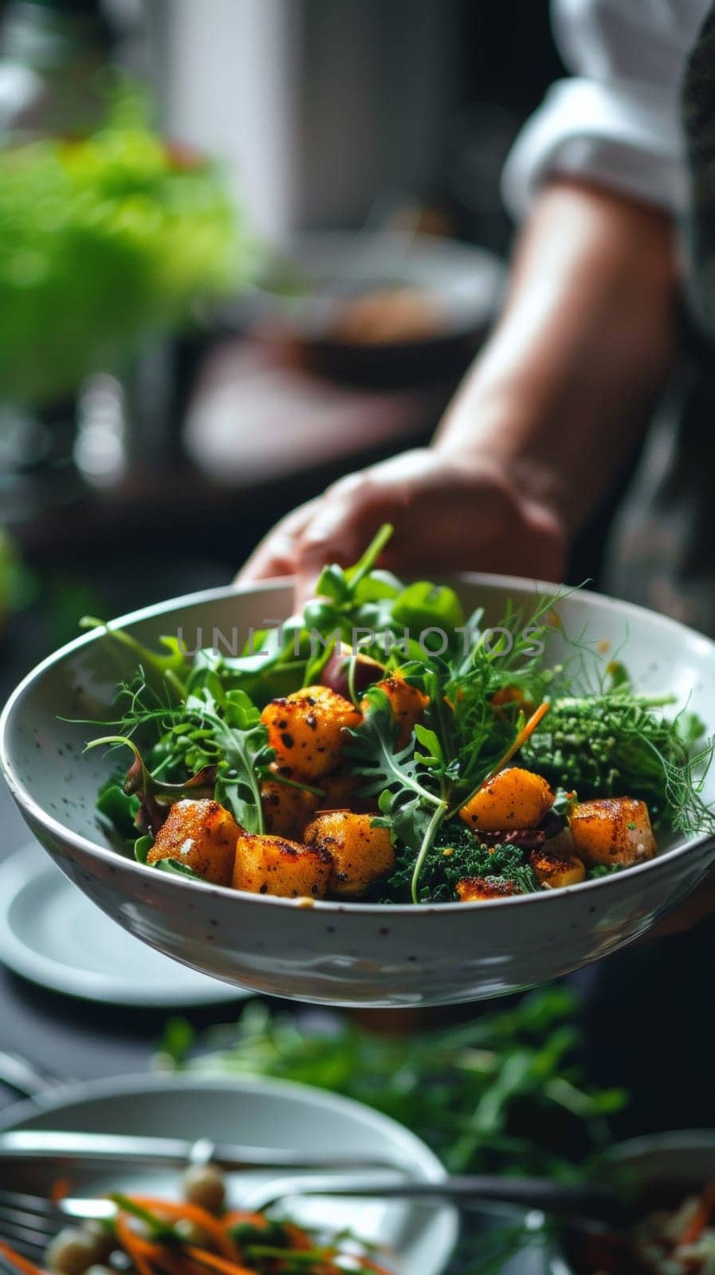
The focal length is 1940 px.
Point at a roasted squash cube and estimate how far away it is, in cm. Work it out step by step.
Location: (279, 867)
Edges: (235, 858), (329, 877)
Size in pixels = √((329 - 235)² + (877 - 858)²) = 96 px
Actual size ≈ 3.1 cm
Depth = focal length · actual size / size in pixels = 1940 · 3.1 / 96 = 62.6 cm
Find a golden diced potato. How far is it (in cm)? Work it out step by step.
Location: (310, 731)
Edges: (285, 768), (334, 692)
Size in pixels = √((334 - 285)² + (768 - 692)²) = 90 px
Actual size ≈ 3.1 cm
Depth = focal length · actual size / size in pixels = 1940 · 3.1 / 90 = 66.8 cm
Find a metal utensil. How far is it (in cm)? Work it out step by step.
Location: (455, 1192)
Edges: (257, 1185), (623, 1204)
Size in pixels = √((623 - 257)² + (1204 - 1185)²) = 366 px
Actual size ≈ 14.8 cm
Depth = focal length · actual size / size in pixels = 1940 · 14.8 / 366 = 78.4 cm
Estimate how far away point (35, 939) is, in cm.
93.5
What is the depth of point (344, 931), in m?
0.586
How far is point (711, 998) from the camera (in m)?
0.925
